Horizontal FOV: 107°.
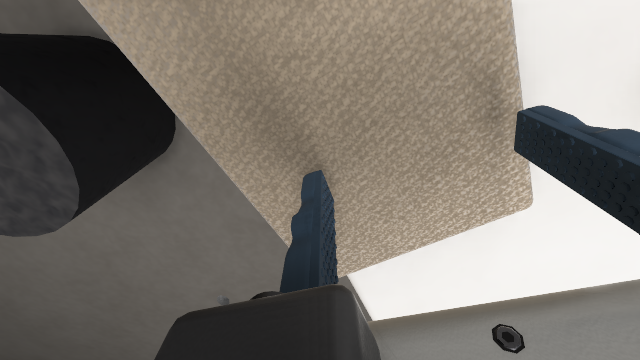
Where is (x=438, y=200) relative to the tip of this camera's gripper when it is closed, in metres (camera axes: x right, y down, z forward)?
(0.078, 0.012, 0.030)

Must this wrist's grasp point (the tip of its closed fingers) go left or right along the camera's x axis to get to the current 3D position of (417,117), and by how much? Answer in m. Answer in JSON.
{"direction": "right", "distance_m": 0.051}

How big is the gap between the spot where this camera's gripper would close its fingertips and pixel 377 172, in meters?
0.037

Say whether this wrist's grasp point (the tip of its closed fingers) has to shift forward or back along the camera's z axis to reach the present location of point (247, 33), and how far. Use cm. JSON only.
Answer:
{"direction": "back", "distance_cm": 2.2}

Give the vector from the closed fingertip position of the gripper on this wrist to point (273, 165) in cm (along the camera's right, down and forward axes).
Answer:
(-3.4, -1.2, 1.4)

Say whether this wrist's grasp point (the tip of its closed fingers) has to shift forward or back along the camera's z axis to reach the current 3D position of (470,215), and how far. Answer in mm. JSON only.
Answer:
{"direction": "forward", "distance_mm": 37}

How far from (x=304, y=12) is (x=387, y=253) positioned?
171mm

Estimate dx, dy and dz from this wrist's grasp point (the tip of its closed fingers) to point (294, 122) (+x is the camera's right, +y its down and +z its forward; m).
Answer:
(-0.020, -0.035, 0.000)

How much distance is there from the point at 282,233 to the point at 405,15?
152 mm

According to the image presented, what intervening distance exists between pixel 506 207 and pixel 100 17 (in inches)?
10.27

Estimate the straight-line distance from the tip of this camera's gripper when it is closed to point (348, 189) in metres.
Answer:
0.028

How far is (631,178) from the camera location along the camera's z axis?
0.071 m

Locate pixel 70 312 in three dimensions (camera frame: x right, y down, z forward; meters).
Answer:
(-1.725, 0.916, 1.648)

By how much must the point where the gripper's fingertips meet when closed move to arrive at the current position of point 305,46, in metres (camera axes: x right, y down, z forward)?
(-0.012, -0.068, -0.019)

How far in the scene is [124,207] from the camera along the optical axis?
47.84 inches

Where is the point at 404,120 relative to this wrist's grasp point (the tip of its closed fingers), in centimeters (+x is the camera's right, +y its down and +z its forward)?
(4.4, -3.7, 0.1)

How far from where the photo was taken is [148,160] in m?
0.916

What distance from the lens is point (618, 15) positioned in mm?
126

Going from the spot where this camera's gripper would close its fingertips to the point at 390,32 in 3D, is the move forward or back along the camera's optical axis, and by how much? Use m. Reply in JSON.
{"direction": "back", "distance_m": 0.021}

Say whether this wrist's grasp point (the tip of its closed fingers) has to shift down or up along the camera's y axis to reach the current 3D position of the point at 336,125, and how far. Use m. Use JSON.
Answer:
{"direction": "up", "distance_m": 0.034}
